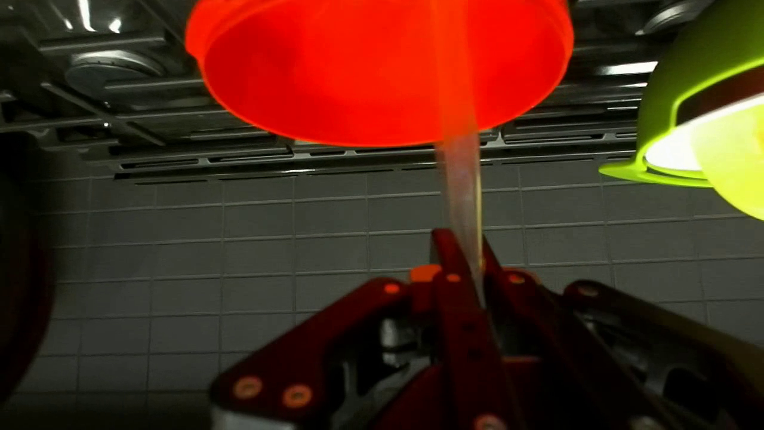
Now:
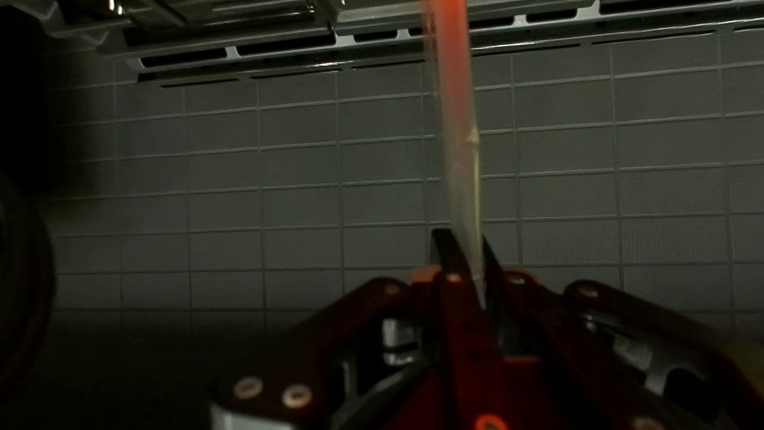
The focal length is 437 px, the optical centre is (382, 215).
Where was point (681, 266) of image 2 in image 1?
hidden
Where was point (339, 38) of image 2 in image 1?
[296, 154]
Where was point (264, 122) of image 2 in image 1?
[228, 217]
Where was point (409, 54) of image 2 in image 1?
[356, 166]
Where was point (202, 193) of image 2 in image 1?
[166, 280]
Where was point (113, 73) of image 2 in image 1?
[91, 169]
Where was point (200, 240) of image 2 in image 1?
[162, 324]
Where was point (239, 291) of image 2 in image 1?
[196, 372]
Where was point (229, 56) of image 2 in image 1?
[200, 163]
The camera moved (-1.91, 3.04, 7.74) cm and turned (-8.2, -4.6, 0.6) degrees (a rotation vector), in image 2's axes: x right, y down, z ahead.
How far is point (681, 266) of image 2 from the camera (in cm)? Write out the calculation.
Same point in image 1: hidden, so can't triangulate
Estimated depth ≈ 44.0 cm
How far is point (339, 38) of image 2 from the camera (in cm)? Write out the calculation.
Same point in image 1: (296, 154)
Lens distortion: small
With the camera's turn undone = (296, 154) rotated by (8.2, 4.6, -0.6) degrees = (329, 90)
Disparity in y = 90 − 38 = 52 px
Pixels from centre = 90 − 215 = -125 px
Depth = (focal length × move down − pixels from centre × move ahead) ÷ disparity = (437 × 3.04 − (-125) × 7.74) ÷ 52 = (1328.48 − (-967.5)) ÷ 52 = 2295.98 ÷ 52 = 44.2 cm
